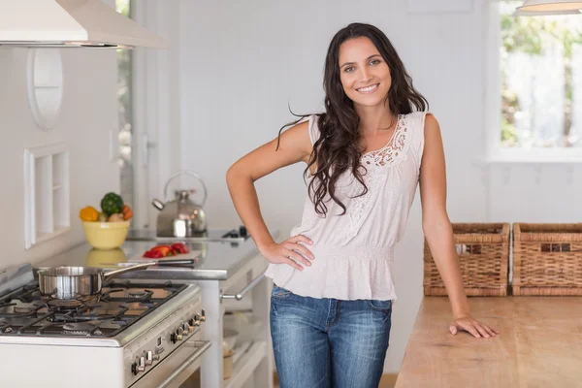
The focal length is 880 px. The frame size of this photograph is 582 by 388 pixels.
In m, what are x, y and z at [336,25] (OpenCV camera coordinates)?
(0.23, -0.88, 4.59)

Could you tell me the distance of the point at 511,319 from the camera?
91.3 inches

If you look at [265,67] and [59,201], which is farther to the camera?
[265,67]

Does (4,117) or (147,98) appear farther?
(147,98)

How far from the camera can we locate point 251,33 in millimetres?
4660

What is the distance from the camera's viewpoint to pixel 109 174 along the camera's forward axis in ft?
12.5

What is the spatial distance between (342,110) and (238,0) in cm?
251

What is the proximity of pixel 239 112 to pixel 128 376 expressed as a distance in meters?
2.67

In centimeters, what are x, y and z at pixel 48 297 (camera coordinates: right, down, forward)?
(-68, 29, 247)

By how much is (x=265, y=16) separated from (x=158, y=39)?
6.63ft

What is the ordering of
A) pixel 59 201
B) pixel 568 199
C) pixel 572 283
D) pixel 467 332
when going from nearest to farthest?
pixel 467 332 < pixel 572 283 < pixel 59 201 < pixel 568 199

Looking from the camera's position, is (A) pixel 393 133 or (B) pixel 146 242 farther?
(B) pixel 146 242

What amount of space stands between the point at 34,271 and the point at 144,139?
65.5 inches

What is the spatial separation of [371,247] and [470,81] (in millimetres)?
2468

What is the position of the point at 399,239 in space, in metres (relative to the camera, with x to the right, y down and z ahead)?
(0.29, 0.12, 2.33)

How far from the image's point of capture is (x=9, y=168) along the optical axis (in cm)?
287

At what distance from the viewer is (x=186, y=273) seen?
9.77 feet

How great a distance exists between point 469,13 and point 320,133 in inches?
94.8

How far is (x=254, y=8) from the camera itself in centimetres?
464

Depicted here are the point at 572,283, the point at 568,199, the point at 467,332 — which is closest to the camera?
the point at 467,332

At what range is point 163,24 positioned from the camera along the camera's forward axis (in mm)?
4535

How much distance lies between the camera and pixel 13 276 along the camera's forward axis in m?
2.80

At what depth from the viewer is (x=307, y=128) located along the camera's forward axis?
235 centimetres
